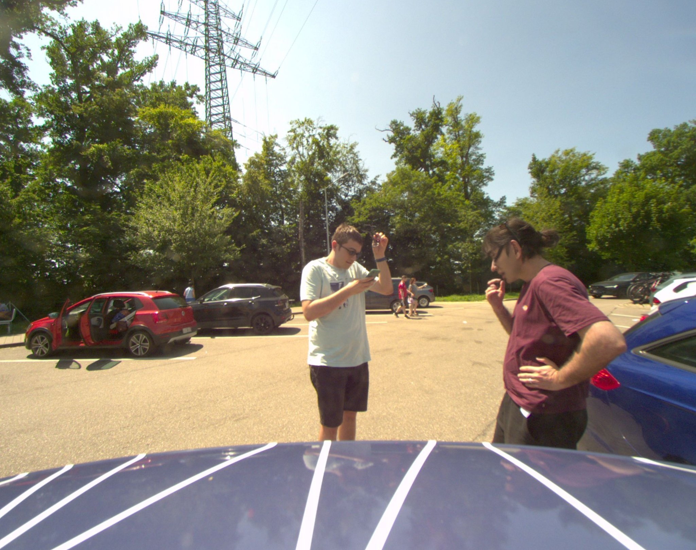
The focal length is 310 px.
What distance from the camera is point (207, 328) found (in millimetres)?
9215

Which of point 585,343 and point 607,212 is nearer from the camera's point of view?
point 585,343

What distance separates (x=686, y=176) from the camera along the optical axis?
164 ft

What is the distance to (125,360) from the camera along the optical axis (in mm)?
6874

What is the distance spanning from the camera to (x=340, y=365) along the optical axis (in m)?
1.94

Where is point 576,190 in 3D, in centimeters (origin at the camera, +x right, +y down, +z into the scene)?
(2781, -1026, 4057)

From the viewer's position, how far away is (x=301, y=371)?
196 cm

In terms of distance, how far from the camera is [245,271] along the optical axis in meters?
22.8

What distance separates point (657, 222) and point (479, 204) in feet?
46.1

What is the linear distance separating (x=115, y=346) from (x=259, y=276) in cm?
1632

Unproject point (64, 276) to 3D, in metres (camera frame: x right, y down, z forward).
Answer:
(-17.33, 0.06, 17.63)

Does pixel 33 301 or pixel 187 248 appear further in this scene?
pixel 33 301

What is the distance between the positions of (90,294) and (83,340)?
56.7 feet

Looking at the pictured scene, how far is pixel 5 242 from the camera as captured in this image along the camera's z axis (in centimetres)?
1093

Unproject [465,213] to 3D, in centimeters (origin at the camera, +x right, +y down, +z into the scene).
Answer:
(906, -479, 2530)

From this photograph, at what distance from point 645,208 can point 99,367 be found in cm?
3481

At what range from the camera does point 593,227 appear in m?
29.9

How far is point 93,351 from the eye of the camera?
6293mm

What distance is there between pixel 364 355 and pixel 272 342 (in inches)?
294

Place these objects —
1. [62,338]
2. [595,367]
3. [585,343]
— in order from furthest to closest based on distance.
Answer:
[62,338], [585,343], [595,367]

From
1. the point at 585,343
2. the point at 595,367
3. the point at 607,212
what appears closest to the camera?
the point at 595,367

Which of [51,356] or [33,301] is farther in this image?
[33,301]

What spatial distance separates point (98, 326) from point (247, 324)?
372 cm
